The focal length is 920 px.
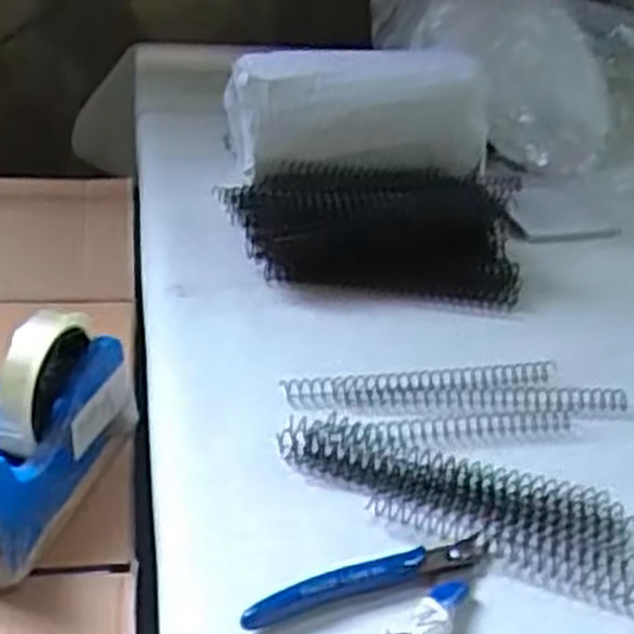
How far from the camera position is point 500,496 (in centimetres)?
45.4

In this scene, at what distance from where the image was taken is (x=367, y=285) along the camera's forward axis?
0.605 metres

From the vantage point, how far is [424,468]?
0.463m

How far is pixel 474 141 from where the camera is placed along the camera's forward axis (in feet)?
2.155

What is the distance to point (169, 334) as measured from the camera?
553 millimetres

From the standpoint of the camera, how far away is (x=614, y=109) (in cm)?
75.7

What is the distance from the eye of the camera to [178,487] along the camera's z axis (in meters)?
0.451

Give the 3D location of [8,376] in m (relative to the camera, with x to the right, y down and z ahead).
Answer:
(-0.183, 0.035, 0.546)

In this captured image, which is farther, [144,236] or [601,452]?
[144,236]

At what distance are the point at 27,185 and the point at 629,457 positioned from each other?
578mm

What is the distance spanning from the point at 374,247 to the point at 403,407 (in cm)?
13.8

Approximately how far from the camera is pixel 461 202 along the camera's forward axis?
604 millimetres

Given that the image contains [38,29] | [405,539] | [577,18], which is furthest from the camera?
[38,29]

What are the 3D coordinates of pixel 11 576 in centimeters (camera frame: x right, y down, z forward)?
(-17.6, 14.9, 53.4)

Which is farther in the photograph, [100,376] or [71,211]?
[71,211]

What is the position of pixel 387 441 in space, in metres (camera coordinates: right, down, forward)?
(0.036, 0.063, 0.474)

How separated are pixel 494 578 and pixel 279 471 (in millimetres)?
113

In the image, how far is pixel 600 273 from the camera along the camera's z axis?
66.0 centimetres

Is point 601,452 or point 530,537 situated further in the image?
point 601,452

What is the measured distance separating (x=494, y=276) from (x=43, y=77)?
0.630 meters

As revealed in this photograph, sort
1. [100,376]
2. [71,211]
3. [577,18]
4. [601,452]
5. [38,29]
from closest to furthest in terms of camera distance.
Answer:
[601,452] → [100,376] → [577,18] → [71,211] → [38,29]

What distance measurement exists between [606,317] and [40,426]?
1.207 ft

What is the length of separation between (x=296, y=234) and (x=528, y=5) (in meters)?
0.271
